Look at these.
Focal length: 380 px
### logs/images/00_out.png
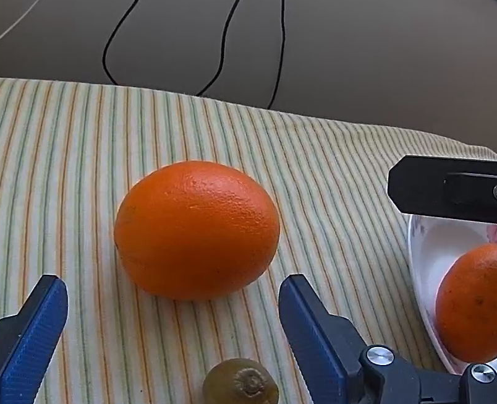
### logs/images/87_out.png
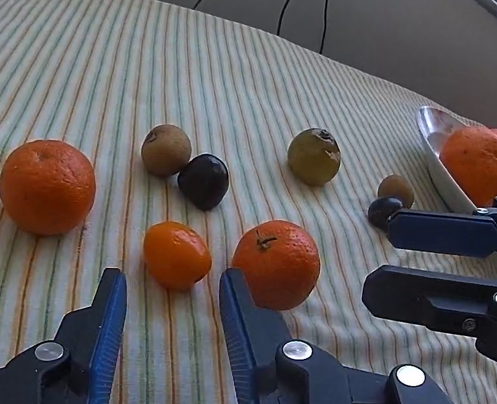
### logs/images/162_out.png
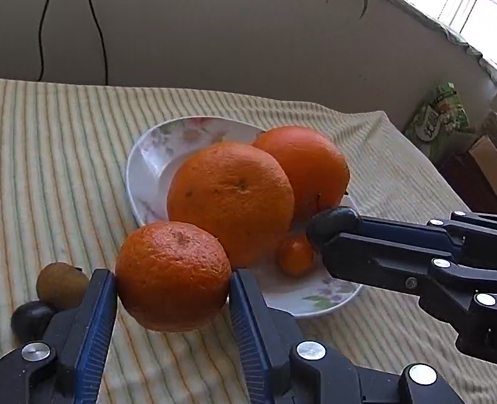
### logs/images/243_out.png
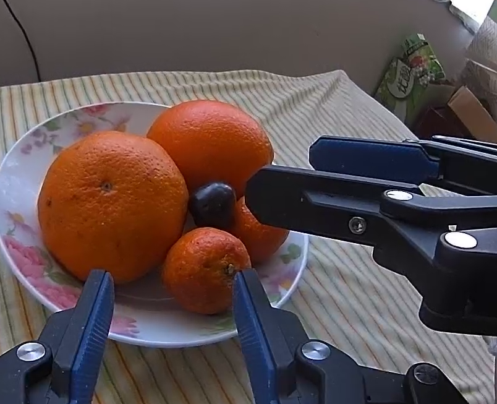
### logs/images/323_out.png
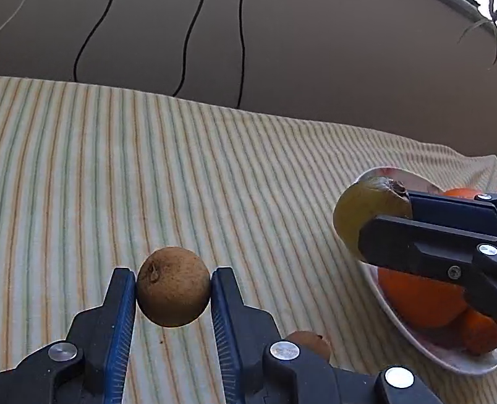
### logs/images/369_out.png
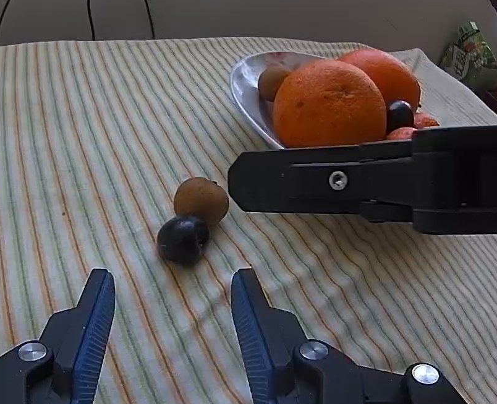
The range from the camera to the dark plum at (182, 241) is 6.5 inches.
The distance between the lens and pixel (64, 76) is 10.0 inches.
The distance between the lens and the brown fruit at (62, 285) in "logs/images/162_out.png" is 6.4 inches.
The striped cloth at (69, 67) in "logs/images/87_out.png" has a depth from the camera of 8.5 inches.
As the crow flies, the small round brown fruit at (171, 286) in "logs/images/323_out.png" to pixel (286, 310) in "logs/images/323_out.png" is 4.5 inches.
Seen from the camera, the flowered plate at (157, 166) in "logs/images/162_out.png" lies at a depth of 9.8 inches.
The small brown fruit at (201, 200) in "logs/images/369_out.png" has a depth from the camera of 7.2 inches.
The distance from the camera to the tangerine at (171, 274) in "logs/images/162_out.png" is 4.3 inches.
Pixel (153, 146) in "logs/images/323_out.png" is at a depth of 10.0 inches.
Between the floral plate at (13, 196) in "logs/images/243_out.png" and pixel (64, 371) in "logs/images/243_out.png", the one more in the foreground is pixel (64, 371) in "logs/images/243_out.png".
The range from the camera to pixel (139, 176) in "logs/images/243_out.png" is 6.3 inches.
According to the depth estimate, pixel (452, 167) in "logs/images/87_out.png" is 11.0 inches from the camera.
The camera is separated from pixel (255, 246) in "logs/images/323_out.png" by 9.2 inches.
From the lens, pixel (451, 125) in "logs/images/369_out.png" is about 15.8 inches away.
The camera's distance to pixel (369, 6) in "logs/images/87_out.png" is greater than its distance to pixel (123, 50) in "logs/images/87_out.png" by 10.7 inches.
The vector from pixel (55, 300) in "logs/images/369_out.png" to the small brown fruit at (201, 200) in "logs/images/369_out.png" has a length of 3.3 inches.
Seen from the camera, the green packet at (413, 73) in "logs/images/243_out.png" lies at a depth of 30.9 inches.
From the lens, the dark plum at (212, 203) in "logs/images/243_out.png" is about 7.1 inches away.
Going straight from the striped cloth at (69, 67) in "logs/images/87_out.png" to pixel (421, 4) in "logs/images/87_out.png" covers 22.3 inches.
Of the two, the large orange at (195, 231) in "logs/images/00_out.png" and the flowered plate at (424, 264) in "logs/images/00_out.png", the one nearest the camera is the large orange.
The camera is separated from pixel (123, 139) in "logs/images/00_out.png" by 8.9 inches.
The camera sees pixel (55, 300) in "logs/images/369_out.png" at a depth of 5.5 inches.
